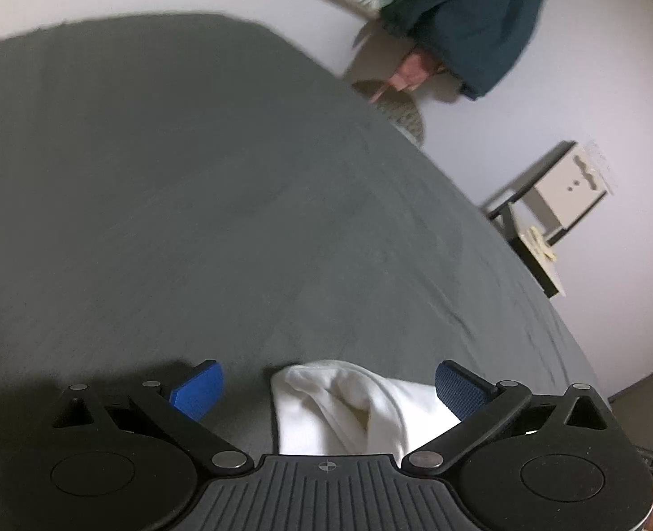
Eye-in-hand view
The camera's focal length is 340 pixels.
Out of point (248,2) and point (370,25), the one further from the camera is point (370,25).
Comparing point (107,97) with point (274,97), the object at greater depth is point (274,97).
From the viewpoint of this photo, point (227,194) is 26.1cm away.
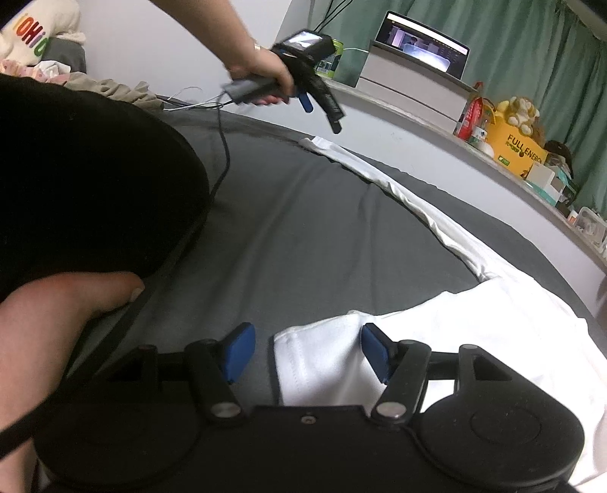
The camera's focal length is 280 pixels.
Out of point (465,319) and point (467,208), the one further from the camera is point (467,208).
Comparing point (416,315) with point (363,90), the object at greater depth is point (363,90).
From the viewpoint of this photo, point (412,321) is 21.4cm away.
